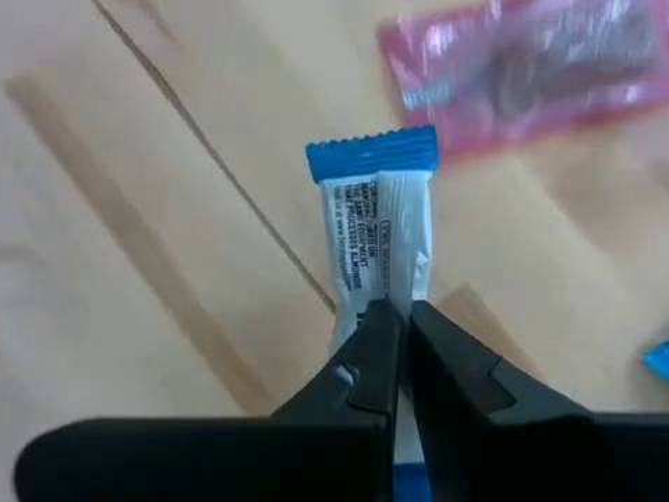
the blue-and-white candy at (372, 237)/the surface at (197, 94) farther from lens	the surface at (197, 94)
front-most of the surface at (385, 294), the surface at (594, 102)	the surface at (385, 294)
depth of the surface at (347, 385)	7 centimetres
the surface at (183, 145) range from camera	17 centimetres
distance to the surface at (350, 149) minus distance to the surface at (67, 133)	-5 centimetres
